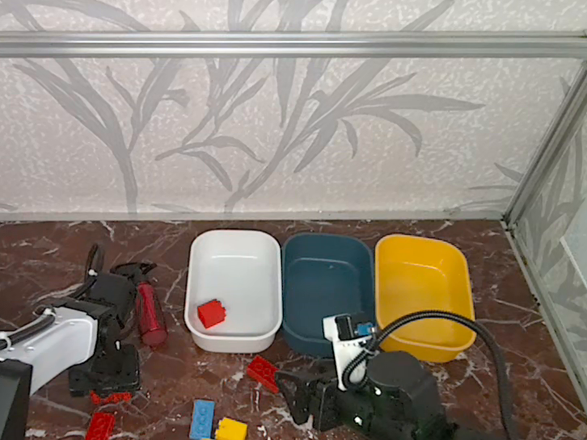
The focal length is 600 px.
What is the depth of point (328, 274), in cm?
113.6
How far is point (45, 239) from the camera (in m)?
1.203
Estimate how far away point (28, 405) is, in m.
0.534
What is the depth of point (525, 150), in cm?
115.7
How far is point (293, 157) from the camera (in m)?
1.168
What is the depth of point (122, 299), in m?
0.832
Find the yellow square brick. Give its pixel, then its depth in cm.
(228, 429), 90.7 cm
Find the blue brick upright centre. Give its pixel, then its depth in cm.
(204, 412), 95.6 cm
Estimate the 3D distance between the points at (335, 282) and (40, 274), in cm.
56.2
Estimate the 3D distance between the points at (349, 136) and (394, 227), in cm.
22.2
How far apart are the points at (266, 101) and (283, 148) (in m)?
0.119
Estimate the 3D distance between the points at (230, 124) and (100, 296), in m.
0.466
